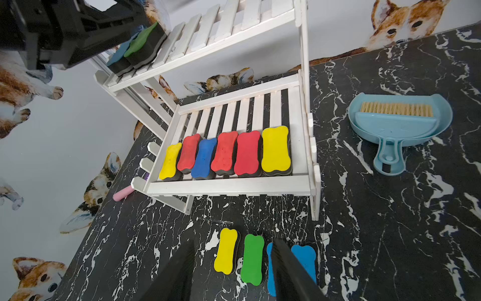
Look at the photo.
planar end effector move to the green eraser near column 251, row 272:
3.0 cm right / 21.2 cm down
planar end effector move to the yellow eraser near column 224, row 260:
1.8 cm left / 22.1 cm down
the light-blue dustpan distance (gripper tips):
37.3 cm
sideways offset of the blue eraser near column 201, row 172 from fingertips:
5.3 cm left
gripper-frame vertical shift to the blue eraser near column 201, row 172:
5.8 cm down
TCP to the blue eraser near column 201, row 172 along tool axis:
16.3 cm
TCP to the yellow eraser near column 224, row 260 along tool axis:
13.5 cm
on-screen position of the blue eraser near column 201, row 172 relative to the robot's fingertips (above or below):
above
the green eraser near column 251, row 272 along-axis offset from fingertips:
11.0 cm
